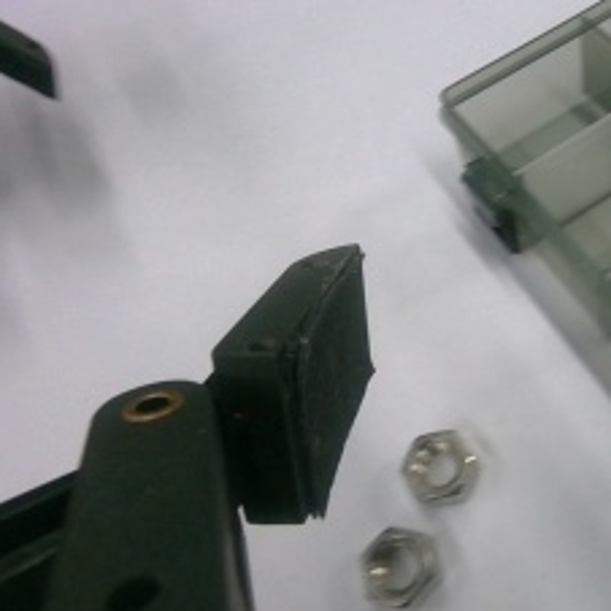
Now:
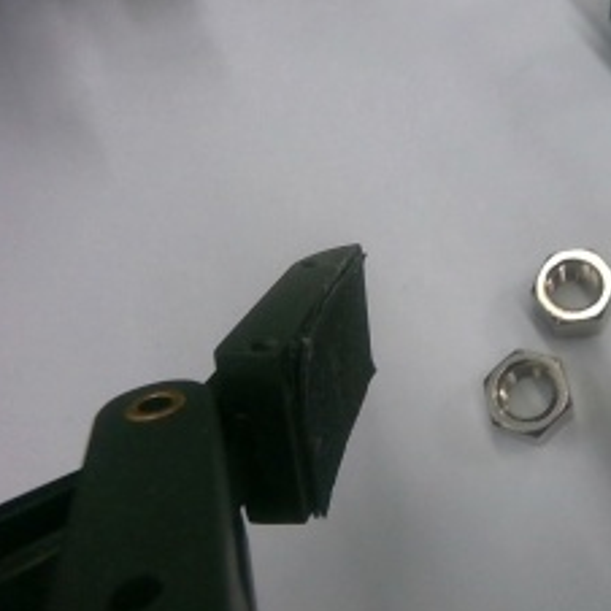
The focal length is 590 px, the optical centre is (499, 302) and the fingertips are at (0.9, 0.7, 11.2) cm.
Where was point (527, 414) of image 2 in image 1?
[398, 584]
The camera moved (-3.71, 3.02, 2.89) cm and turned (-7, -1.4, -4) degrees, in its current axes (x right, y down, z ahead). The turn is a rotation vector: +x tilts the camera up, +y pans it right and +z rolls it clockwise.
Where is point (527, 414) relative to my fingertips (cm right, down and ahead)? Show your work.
Match in image 1: (398, 584)
Lens distortion: small
With the camera's turn undone = (398, 584) rotated by (7, 1.4, 4) degrees = (401, 492)
Parallax in x = 401 - 527 = -126 px
Pixels from centre = 401 - 499 = -98 px
Depth = (focal length * move right - pixels from centre * move ahead) / parallax = (590 * (-3.71) - (-98) * 2.89) / (-126) = (-2188.9 - (-283.22)) / (-126) = -1905.68 / (-126) = 15.1 cm
Right of the camera = (x - centre x) * depth / focal length = (527 - 499) * 15.1 / 590 = 0.7 cm
Down from the camera = (y - centre y) * depth / focal length = (414 - 302) * 15.1 / 590 = 2.9 cm
From the fingertips = (right, down, depth) - fingertips = (0.7, 2.9, 15.1) - (0.9, 0.7, 11.2) = (-0.2, 2.2, 3.9) cm
Between the fingers? no
